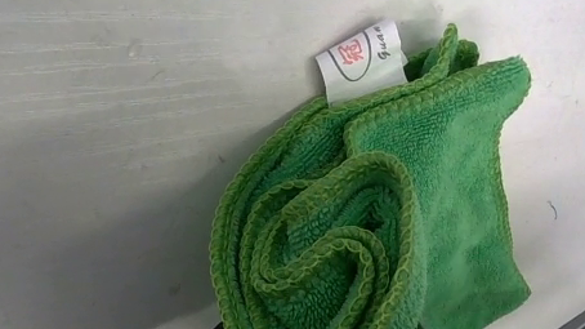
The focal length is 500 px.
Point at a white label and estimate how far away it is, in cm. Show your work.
Pixel: (364, 65)
Endpoints: (353, 36), (370, 92)
Size in the image = sqrt((370 - 353)**2 + (92 - 36)**2) = 59 px
Real size ~ 1.6 cm
Depth = focal length * real size / size in the image = 500 * 1.6 / 59 = 13.6 cm
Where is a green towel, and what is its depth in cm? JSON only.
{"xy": [361, 229], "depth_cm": 11.4}
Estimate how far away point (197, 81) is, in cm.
11.8
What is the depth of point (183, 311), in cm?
14.8
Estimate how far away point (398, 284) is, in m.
0.107
